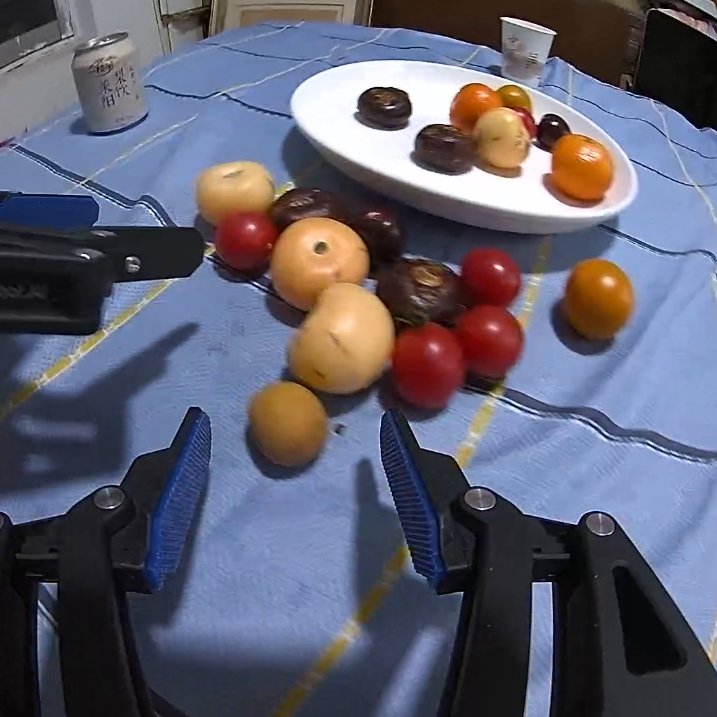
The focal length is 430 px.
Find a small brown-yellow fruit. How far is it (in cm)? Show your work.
Pixel: (288, 423)
Endpoints: (266, 386), (311, 461)
Size in the image = sqrt((311 - 266)**2 + (461 - 386)**2) = 87 px
True size ~ 2.8 cm
Depth = focal length * true size / size in the image = 430 * 2.8 / 87 = 13.8 cm
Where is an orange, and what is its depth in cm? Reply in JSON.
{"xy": [579, 159], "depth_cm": 21.3}
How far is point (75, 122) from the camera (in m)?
0.37
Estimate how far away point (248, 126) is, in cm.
32.5
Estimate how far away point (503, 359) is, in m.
0.14
